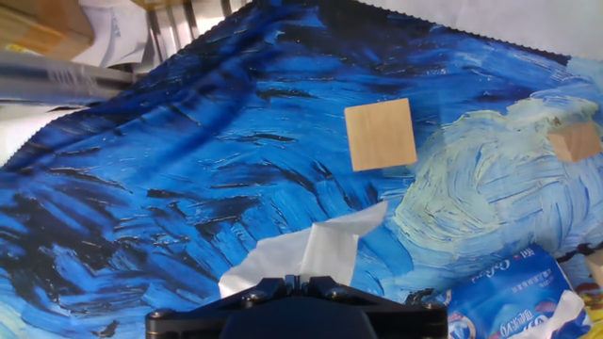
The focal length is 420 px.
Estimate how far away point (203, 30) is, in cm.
44.3
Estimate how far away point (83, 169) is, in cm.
46.9
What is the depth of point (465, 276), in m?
0.453
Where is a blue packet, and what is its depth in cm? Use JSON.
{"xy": [505, 301], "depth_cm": 41.0}
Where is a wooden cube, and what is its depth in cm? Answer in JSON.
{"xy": [378, 121], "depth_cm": 38.8}
